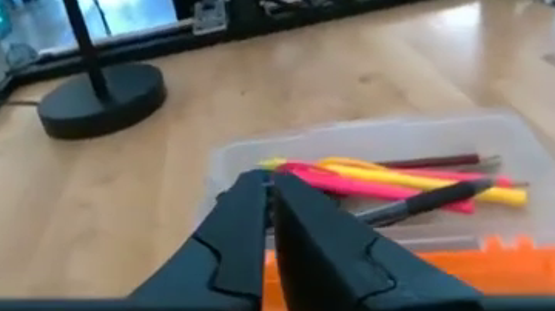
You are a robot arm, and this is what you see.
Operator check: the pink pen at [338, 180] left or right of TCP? right
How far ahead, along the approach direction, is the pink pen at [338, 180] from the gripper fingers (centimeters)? 20.8 centimeters
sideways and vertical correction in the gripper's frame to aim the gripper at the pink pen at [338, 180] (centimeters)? right: 7.3 centimeters, then down: 11.4 centimeters
